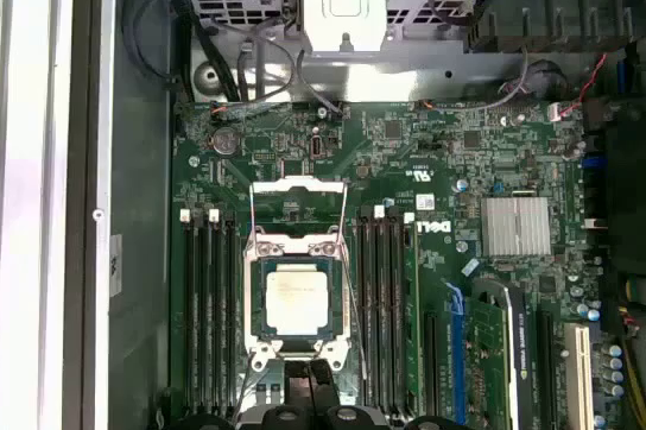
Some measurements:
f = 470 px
A grasp on the finned silver heatsink @ column 514, row 222 requires a jaw opening of about 4.9 cm.
The finned silver heatsink @ column 514, row 222 appears at a camera distance of 34.0 cm.
